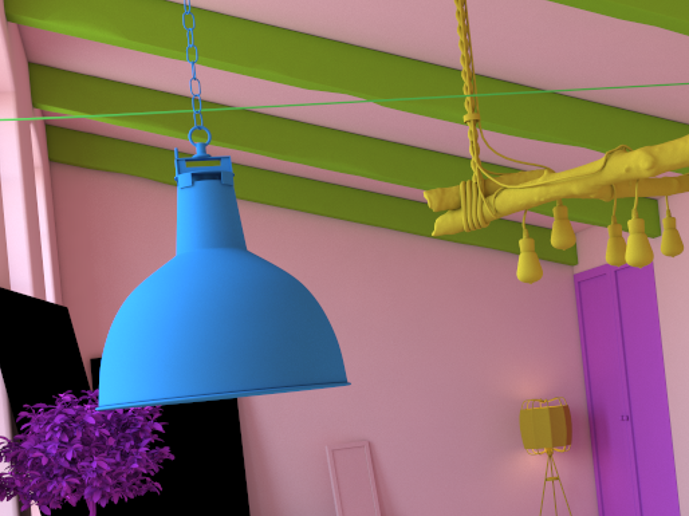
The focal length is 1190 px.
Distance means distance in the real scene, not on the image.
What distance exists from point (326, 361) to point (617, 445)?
818 cm

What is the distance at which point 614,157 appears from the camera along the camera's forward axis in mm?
4209

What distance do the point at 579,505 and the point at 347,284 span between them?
290 centimetres

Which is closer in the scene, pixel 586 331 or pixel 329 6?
pixel 329 6

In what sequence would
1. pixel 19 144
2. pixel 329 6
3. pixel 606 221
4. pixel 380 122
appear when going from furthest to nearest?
pixel 606 221, pixel 380 122, pixel 19 144, pixel 329 6

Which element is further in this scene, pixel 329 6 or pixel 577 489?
pixel 577 489

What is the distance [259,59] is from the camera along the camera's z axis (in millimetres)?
6713

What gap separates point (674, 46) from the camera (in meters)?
5.99

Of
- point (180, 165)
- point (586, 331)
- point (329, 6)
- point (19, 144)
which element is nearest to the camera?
point (180, 165)

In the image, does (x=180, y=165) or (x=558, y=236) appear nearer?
(x=180, y=165)

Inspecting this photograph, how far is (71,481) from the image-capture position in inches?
120

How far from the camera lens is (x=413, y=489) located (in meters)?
10.3

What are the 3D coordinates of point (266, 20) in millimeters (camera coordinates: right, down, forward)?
(-421, -1293, 6699)

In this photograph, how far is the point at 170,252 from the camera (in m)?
10.2

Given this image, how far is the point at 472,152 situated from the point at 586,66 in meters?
2.06

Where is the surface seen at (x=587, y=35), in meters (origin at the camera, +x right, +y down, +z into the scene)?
(1.24, -1.13, 6.06)

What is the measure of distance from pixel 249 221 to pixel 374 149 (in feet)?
6.60

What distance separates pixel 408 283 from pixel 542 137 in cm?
368

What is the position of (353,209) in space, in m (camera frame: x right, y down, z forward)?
(0.08, -0.41, 10.37)

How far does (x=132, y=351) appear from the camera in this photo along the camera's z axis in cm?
233

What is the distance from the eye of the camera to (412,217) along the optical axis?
1045 centimetres

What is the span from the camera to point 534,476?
10480 millimetres

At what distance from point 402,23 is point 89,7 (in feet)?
5.51
